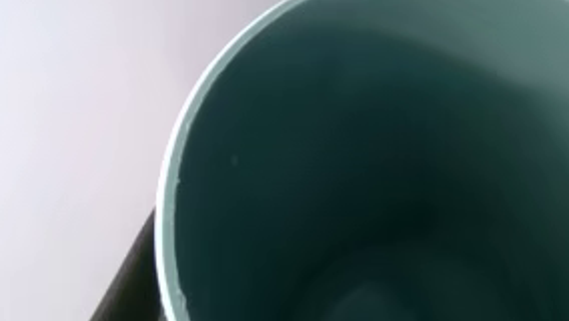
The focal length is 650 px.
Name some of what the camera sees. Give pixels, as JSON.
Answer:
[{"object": "teal-green cup", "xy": [451, 237]}]

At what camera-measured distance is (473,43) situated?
0.310ft

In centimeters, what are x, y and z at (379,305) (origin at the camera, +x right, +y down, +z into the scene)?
(2.2, 3.4, 14.8)

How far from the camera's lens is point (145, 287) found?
0.098 metres

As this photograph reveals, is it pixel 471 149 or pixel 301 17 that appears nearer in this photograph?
pixel 301 17

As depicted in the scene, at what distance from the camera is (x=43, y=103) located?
413 mm

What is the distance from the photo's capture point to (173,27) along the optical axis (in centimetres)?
41.5

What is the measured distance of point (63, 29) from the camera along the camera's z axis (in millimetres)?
414

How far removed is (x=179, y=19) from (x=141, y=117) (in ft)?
0.213

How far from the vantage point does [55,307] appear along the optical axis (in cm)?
40.3

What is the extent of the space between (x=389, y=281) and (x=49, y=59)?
1.064 feet

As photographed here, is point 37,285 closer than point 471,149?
No

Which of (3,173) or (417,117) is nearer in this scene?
(417,117)

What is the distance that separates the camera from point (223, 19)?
0.415 metres

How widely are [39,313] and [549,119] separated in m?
0.372

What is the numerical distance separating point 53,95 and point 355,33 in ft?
1.157

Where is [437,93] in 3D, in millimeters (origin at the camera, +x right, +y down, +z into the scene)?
(25, -11, 105)

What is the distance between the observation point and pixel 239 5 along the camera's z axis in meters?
0.416
